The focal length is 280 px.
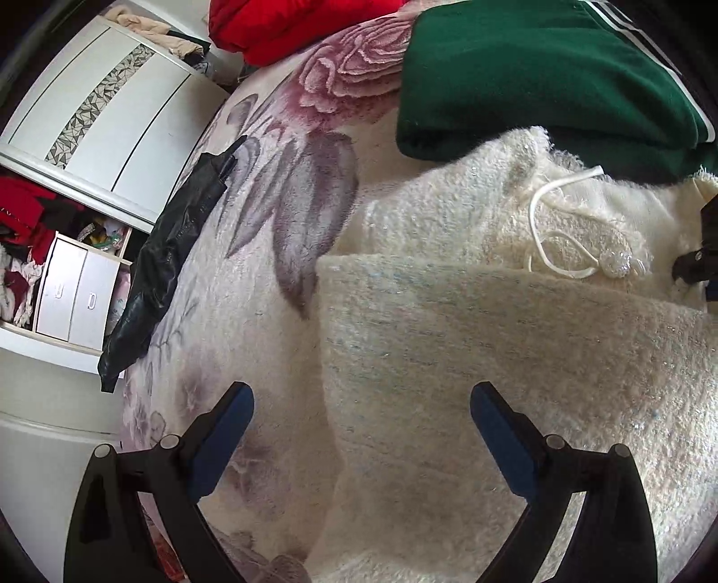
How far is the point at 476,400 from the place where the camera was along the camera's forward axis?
97mm

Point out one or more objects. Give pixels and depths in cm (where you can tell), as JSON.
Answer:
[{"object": "white drawstring", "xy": [549, 237], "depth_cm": 12.4}, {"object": "cream fuzzy knit garment", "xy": [515, 340], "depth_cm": 11.1}, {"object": "floral bed blanket", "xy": [251, 268], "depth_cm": 29.0}, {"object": "white wardrobe", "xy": [98, 120]}, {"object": "red garment", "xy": [292, 22]}]

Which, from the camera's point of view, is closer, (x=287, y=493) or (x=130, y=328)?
(x=287, y=493)

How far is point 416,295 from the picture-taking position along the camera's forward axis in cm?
13.3

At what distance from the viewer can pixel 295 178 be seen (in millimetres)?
296

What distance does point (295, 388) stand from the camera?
0.21m

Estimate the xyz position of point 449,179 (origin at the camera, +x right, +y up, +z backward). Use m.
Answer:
(0.055, 0.072, -0.144)

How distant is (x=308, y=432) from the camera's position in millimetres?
197

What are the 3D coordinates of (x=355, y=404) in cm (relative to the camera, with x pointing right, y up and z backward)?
(0.0, -5.6, -14.2)

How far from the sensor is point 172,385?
340 mm

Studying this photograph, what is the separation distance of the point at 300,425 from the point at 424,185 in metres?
0.20

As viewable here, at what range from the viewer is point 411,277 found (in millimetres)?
133

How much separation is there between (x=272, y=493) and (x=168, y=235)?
451 mm

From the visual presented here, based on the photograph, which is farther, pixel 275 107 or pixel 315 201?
pixel 275 107

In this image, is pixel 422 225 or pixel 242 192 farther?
pixel 242 192

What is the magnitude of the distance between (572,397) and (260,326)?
10.02 inches

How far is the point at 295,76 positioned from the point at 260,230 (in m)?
0.42

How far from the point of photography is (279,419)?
0.21 meters
